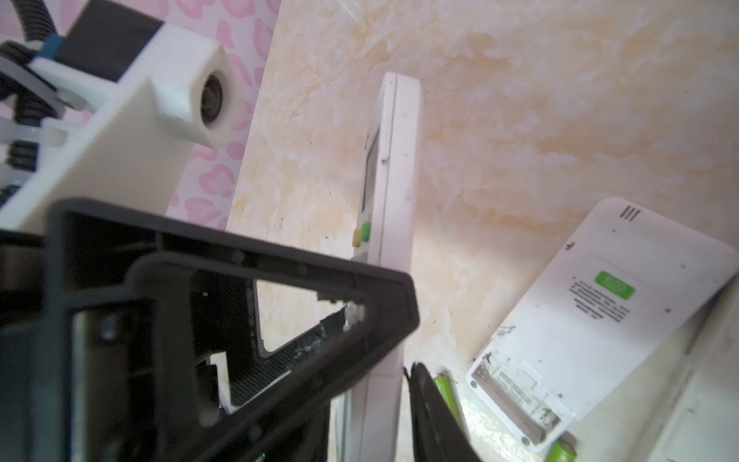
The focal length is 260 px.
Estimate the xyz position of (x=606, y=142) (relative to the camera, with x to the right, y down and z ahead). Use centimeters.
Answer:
(14.3, -5.0, 15.5)

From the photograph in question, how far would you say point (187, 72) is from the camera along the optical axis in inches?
3.51

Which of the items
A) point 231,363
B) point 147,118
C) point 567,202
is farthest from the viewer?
point 567,202

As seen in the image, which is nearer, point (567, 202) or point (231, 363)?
point (231, 363)

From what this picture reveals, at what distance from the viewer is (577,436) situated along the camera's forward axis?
147mm

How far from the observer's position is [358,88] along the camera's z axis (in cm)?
29.3

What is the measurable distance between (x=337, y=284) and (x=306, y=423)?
32 mm

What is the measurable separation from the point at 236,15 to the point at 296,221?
39.6 centimetres

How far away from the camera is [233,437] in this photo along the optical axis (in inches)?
2.16

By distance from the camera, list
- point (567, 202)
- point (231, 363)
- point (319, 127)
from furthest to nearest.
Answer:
point (319, 127) > point (567, 202) > point (231, 363)

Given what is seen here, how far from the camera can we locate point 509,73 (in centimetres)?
19.4

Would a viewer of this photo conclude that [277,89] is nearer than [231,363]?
No

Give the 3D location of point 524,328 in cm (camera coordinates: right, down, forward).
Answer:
(9.4, 5.4, 15.5)

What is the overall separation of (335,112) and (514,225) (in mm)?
236

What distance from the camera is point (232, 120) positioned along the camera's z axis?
0.380 feet

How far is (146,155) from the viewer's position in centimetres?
9.4

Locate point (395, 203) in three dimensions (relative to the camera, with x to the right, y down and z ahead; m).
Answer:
(0.009, -0.008, 0.080)

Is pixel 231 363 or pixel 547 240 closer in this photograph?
pixel 231 363

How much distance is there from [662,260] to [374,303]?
5.84 inches

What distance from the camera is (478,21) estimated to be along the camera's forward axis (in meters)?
0.21

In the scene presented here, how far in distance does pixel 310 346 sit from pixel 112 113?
0.11 m

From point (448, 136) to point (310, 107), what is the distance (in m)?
0.21

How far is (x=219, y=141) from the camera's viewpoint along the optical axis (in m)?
0.11
